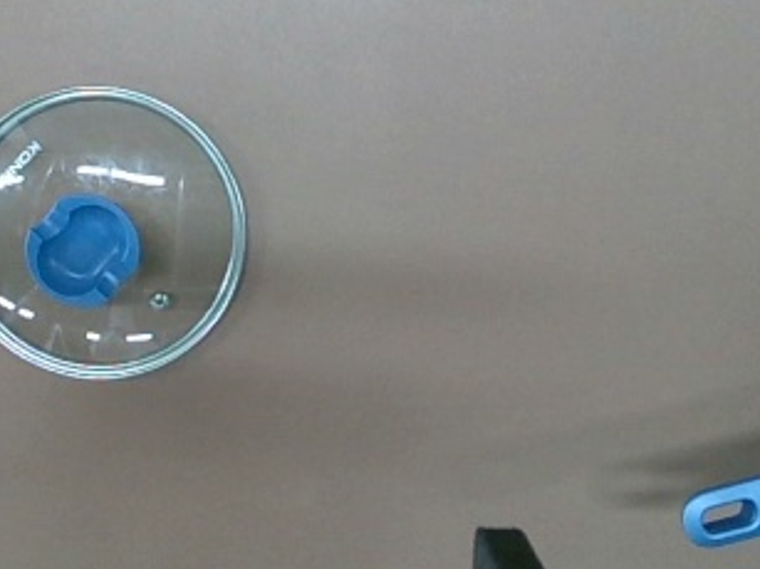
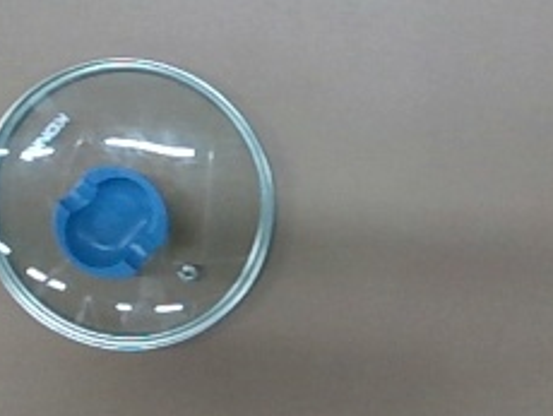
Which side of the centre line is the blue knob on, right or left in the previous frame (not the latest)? Left.
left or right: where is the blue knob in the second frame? Left.
